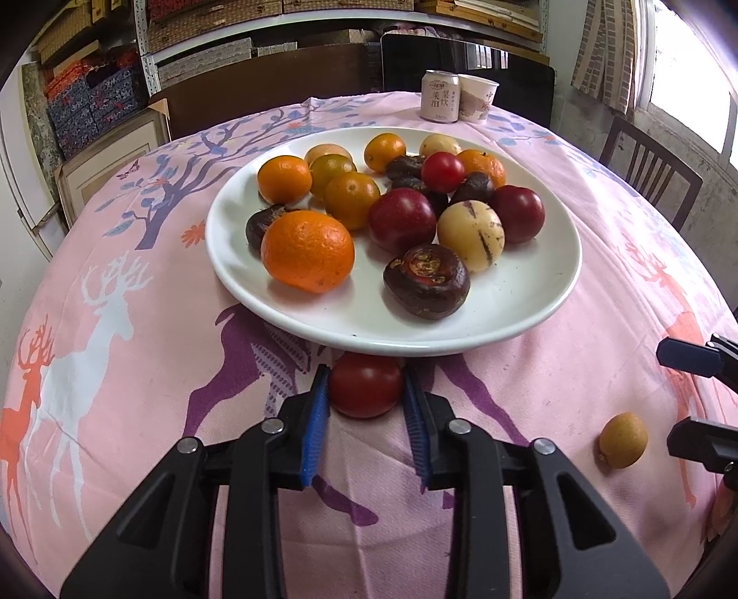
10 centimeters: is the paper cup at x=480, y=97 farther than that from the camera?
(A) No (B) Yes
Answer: (B) Yes
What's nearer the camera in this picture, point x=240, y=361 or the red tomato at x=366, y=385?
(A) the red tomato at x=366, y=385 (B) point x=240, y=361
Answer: (A) the red tomato at x=366, y=385
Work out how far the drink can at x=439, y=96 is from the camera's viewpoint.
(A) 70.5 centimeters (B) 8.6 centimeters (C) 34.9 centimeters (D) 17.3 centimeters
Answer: (C) 34.9 centimeters
